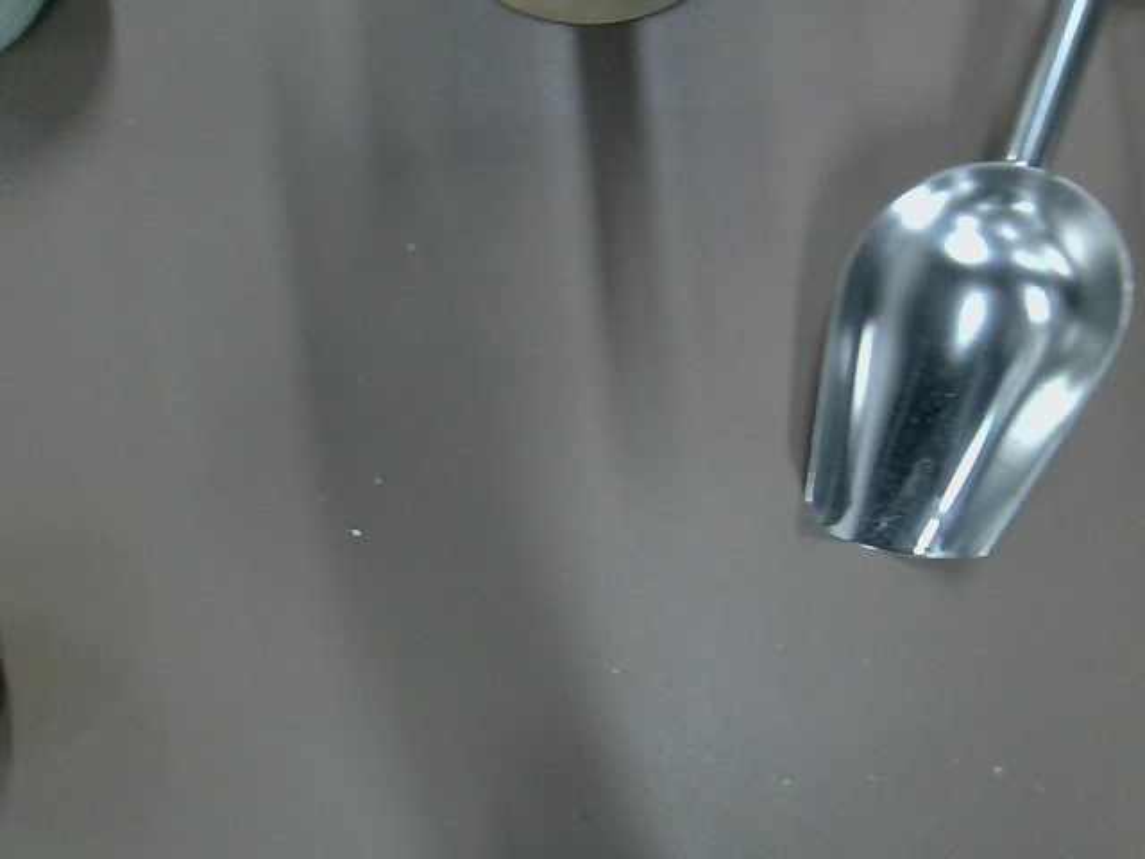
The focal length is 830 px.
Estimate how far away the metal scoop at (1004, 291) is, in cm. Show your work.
Actual size ≈ 9.5 cm
Endpoints: (879, 215), (1111, 357)
Size in the image = √((1111 - 879)² + (357 - 215)²) = 272 px
Depth = focal length × actual size / size in the image = 830 × 9.5 / 272 = 29.0 cm
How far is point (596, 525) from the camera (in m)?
0.334
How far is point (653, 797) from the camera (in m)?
0.339
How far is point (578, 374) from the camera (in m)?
0.331
